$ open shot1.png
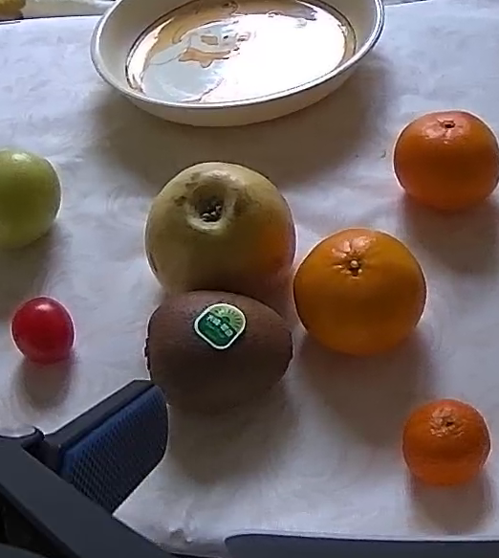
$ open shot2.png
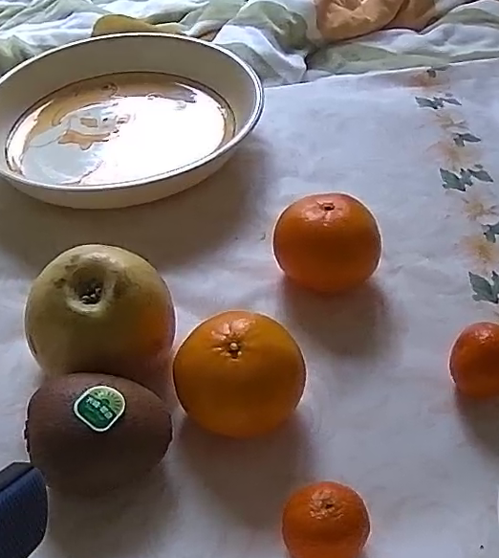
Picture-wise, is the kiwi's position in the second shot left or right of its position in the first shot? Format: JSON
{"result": "left"}
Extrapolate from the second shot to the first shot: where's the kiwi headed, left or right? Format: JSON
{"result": "right"}
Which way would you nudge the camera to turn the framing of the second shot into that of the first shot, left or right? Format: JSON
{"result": "left"}
